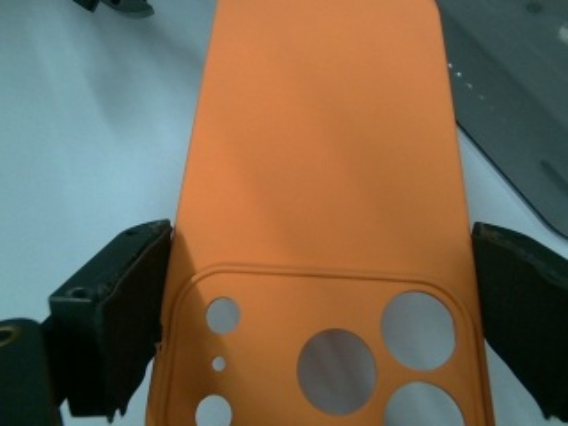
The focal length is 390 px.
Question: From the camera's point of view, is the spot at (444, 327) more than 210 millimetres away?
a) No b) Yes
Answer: a) No

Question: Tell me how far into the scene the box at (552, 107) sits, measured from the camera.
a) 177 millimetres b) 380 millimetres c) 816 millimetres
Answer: a) 177 millimetres

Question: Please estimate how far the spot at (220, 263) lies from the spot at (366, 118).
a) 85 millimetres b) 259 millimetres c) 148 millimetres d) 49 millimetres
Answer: d) 49 millimetres

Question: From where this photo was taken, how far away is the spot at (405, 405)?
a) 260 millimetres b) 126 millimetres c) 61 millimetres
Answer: b) 126 millimetres

